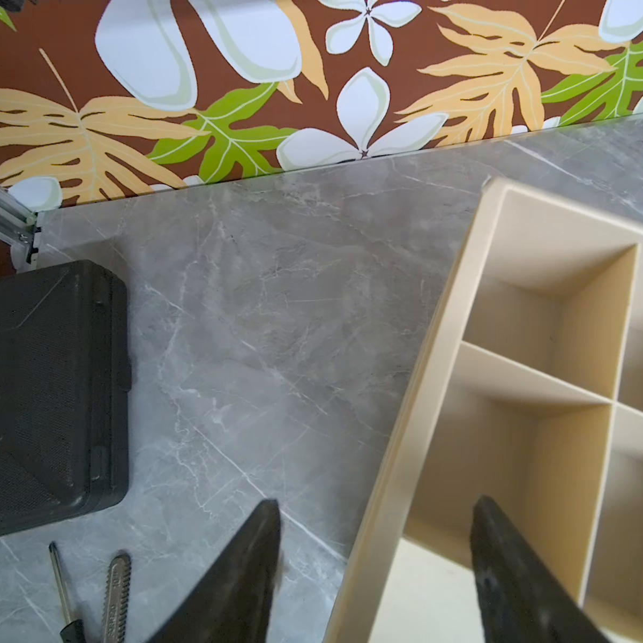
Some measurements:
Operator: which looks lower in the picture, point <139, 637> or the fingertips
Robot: Point <139, 637>.
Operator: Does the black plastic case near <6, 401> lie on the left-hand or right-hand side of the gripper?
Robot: Left.
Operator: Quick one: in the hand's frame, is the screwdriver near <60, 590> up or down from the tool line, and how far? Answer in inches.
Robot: Down: 10.6 in.
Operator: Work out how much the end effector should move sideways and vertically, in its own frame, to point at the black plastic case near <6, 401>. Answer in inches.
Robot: Left: 13.2 in, then down: 4.9 in.
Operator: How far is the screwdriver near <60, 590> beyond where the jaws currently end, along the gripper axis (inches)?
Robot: Roughly 5.0 in.
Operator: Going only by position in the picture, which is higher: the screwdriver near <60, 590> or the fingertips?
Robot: The fingertips.
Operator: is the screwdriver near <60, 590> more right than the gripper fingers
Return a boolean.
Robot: False
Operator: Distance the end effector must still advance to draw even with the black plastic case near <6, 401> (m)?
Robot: Roughly 0.200 m.
